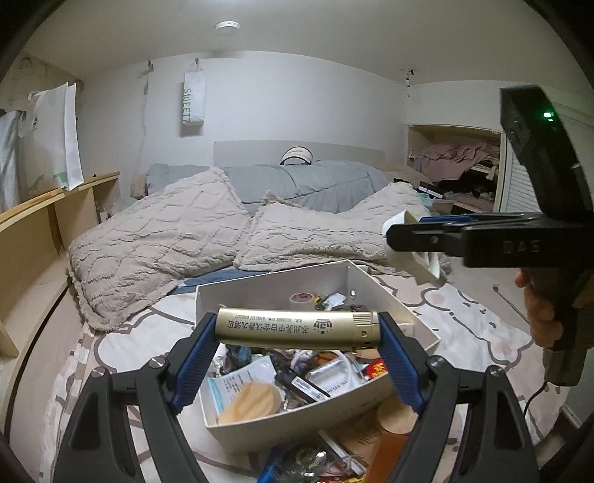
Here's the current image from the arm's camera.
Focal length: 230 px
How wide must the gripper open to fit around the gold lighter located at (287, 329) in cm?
1.8 centimetres
